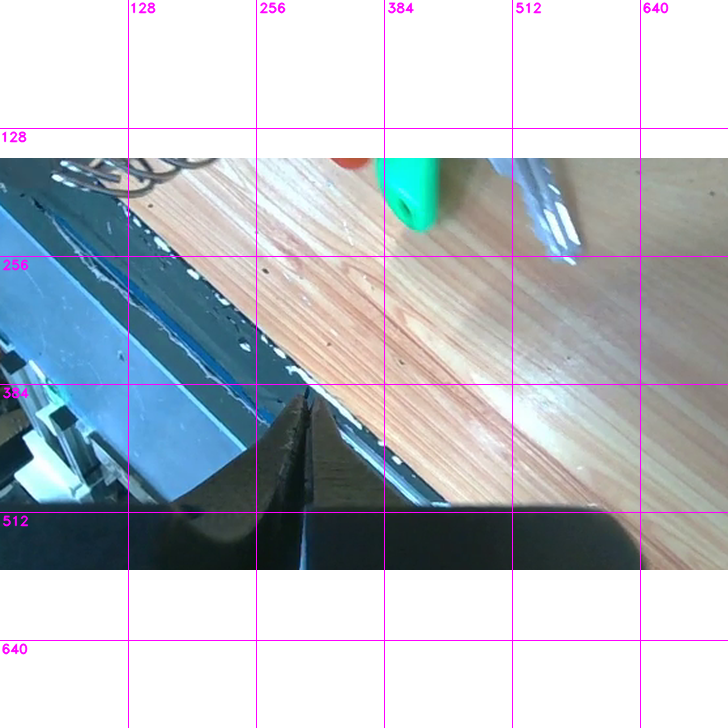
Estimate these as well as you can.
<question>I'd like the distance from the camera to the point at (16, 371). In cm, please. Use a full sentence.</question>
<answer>In camera coordinates, the point at (16, 371) has a depth of 75.0 cm.</answer>
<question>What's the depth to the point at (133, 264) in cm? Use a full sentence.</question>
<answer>From where the picture was taken, the point at (133, 264) is about 30.4 cm away.</answer>
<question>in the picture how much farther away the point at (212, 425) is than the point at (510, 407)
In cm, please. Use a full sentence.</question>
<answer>The depth gap between the point at (510, 407) and the farther point at (212, 425) is 19.1 cm.</answer>
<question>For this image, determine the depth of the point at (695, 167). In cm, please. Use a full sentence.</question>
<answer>Relative to the camera, the point at (695, 167) sits at a depth of 10.7 cm.</answer>
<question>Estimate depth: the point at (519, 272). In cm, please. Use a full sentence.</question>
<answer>The camera sees the point at (519, 272) at a depth of 14.7 cm.</answer>
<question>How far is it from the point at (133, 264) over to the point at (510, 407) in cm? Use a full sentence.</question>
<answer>The direct distance between the point at (133, 264) and the point at (510, 407) works out to 22.5 cm.</answer>
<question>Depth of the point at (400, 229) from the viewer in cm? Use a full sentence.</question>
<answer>The image puts the point at (400, 229) at a depth of 16.3 cm.</answer>
